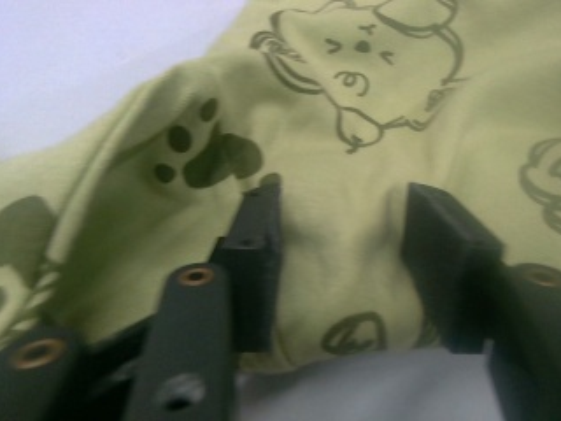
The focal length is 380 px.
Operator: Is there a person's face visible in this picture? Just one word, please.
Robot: No
Operator: Distance of the point at (465, 285) from the lens?
Robot: 7.3 centimetres
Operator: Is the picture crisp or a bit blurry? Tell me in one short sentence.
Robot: The picture is a bit soft and blurry, especially around the gripper in the foreground.
Operator: How far is the point at (162, 258) from where the picture was taken?
Robot: 11.2 centimetres
Operator: Determine whether the green garment at (461, 106) is positioned farther from the camera than the point at (27, 41).
Robot: Nope
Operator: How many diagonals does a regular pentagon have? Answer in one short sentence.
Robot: A regular pentagon has five diagonals.
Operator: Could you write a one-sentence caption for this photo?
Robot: A black robotic gripper reaches toward a yellow-green cloth printed with paw prints and a cartoon animal face.
Operator: Compare the point at (120, 355) with the point at (248, 202): which one is closer to the camera?
Robot: The point at (120, 355)
